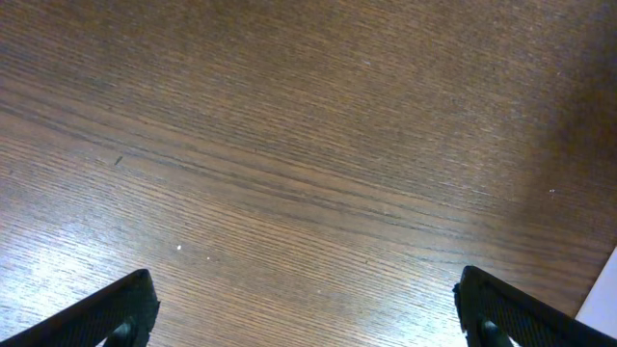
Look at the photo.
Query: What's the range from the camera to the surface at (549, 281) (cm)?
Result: 18.0
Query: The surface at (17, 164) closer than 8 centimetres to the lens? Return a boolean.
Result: False
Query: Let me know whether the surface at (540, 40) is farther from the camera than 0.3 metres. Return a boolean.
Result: False
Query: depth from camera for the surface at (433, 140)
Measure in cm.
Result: 16.9
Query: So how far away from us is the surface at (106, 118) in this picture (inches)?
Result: 6.7
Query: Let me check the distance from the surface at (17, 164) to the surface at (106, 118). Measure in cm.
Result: 5.9
